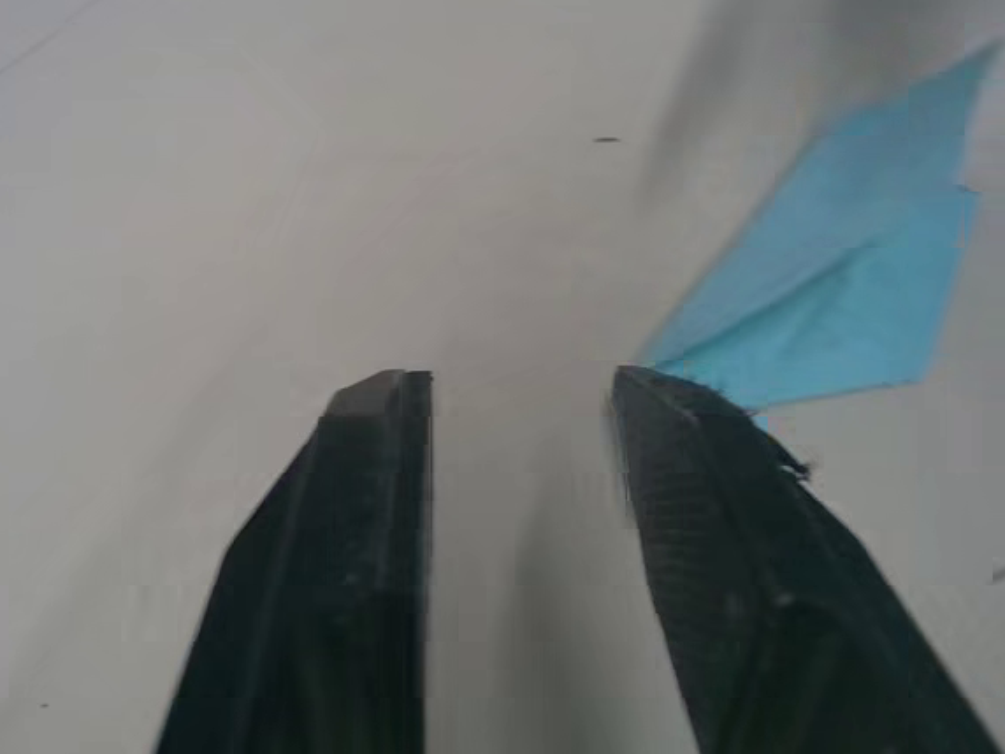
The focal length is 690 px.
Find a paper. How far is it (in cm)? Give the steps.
Position in the image: (845, 287)
Opposite edges: (786, 174), (945, 303)
Apparent size = √((945 - 786)² + (303 - 174)²) = 205 px
True size ≈ 5.8 cm
Depth = focal length · true size / apparent size = 690 · 5.8 / 205 = 19.5 cm
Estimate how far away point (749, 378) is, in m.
0.17
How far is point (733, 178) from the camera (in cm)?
21.8
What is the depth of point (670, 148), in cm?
22.9
